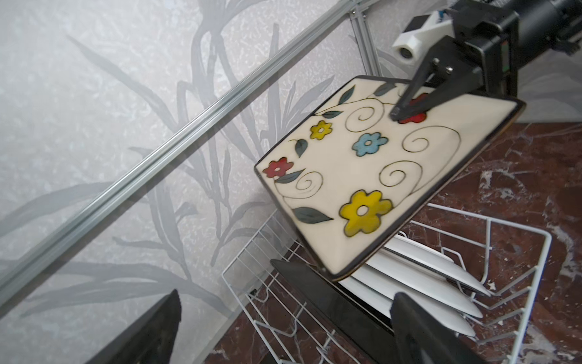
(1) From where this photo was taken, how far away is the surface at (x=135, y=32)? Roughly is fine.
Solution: 38cm
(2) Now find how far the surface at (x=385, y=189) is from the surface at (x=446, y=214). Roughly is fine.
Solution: 36cm
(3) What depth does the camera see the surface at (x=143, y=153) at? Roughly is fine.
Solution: 41cm
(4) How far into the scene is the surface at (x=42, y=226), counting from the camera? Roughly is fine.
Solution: 34cm
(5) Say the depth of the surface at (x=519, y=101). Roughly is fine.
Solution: 18cm
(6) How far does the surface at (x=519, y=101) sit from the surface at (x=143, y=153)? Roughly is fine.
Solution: 53cm
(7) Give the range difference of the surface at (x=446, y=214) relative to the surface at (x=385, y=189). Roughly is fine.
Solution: 27cm
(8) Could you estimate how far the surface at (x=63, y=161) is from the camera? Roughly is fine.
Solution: 35cm
